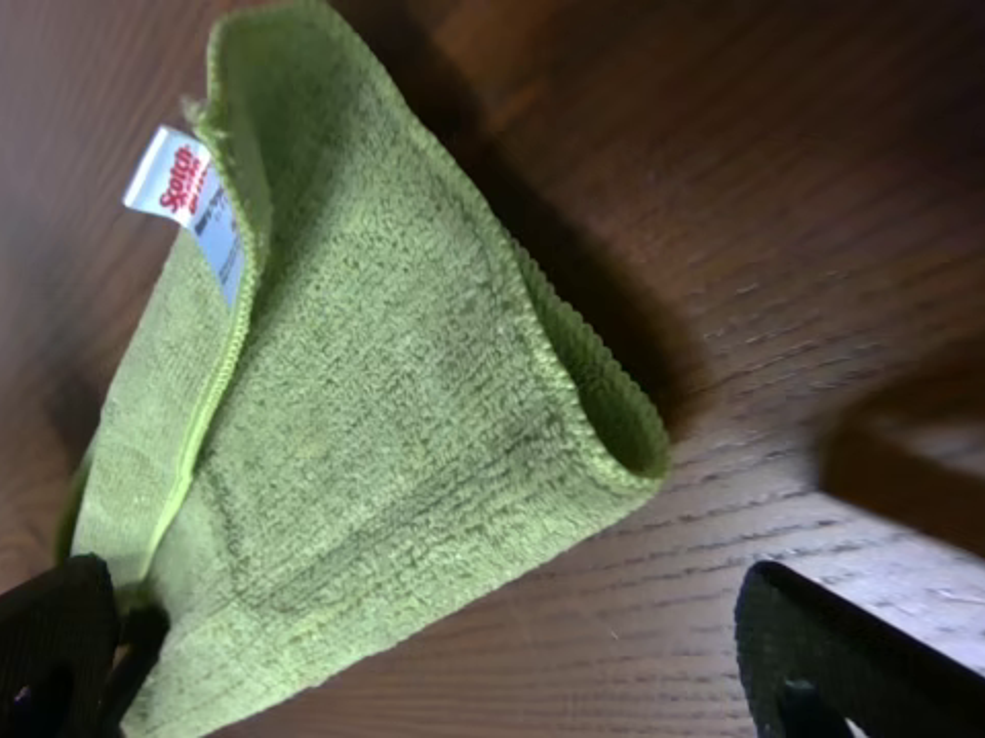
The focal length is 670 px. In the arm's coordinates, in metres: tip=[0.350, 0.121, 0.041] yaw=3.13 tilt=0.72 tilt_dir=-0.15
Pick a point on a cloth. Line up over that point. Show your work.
Cloth: pixel (380, 429)
Spot straight below the gripper: (547, 512)
Gap right in the picture ≈ -0.048 m
Gap up in the picture ≈ -0.001 m
Picture right, in the arm's axes = (cos(yaw), sin(yaw)) = (cos(3.13), sin(3.13)) = (-1.000, 0.012)
Picture up, in the arm's axes = (-sin(yaw), cos(yaw)) = (-0.012, -1.000)
Move = gap right × picture right + gap up × picture up = -0.048 × (-1.000, 0.012) + (-0.001) × (-0.012, -1.000) = (0.048, 0.000) m
New position = tip + move = (0.350, 0.121) + (0.048, 0.000) = (0.398, 0.121) m
Length of the move = √(0.048² + 0.000²) = 0.048 m
Lined up to begin with (within 0.02 m)? 0.048 ≥ 0.02, so no
